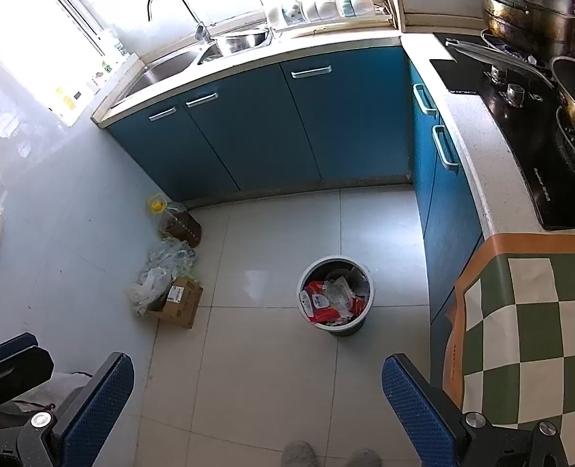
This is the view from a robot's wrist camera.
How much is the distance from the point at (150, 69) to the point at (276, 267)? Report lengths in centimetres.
121.7 cm.
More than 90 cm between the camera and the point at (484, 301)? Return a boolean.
False
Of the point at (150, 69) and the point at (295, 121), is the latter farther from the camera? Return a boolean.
False
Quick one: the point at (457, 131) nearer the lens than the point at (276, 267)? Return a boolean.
True
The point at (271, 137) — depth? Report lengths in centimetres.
118.9 cm.
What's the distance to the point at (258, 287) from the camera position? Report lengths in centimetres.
133.0 cm.
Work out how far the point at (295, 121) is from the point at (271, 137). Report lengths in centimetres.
13.0 cm.
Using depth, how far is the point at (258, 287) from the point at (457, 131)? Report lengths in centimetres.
105.4 cm.
